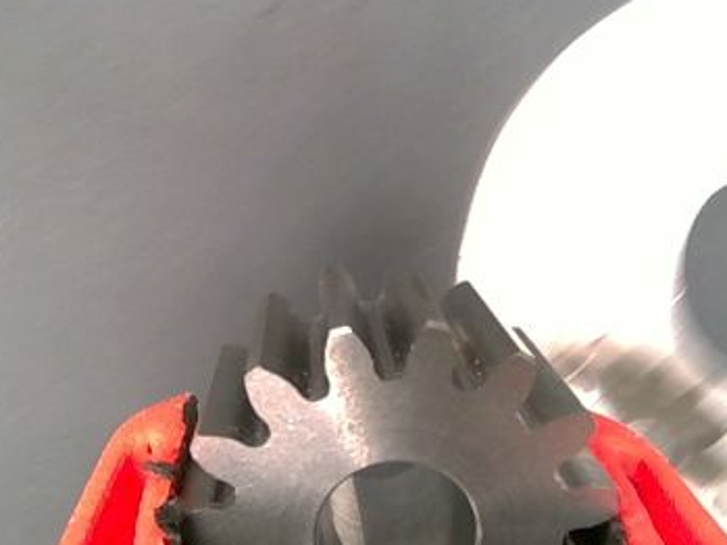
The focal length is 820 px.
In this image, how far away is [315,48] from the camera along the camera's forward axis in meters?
0.18

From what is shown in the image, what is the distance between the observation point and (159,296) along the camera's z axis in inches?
7.30

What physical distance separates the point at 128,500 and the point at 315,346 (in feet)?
0.08

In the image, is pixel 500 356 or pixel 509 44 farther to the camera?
pixel 509 44

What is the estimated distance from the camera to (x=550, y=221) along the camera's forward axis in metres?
0.18

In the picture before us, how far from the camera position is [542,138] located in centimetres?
18.2

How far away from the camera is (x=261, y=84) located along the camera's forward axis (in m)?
0.18

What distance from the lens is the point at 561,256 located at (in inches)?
7.30

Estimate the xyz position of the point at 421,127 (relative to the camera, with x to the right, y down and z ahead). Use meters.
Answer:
(0.013, -0.033, 0.185)

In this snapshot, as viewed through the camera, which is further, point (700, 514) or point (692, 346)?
point (692, 346)

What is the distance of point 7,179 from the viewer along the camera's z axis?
17.9 cm

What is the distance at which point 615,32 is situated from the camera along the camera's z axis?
0.18 m

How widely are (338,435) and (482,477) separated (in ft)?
0.05

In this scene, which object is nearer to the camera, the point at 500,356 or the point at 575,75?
the point at 500,356

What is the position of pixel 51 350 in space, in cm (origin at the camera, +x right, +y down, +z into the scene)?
(-7.3, 1.8, 18.5)

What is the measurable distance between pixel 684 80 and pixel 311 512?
14.5 cm

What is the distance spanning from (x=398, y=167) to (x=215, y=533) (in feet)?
0.40

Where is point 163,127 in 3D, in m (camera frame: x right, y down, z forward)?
(-0.045, -0.033, 0.180)

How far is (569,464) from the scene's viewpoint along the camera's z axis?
0.08 meters

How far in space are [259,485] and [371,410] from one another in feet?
0.04

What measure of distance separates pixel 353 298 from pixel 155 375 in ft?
0.38
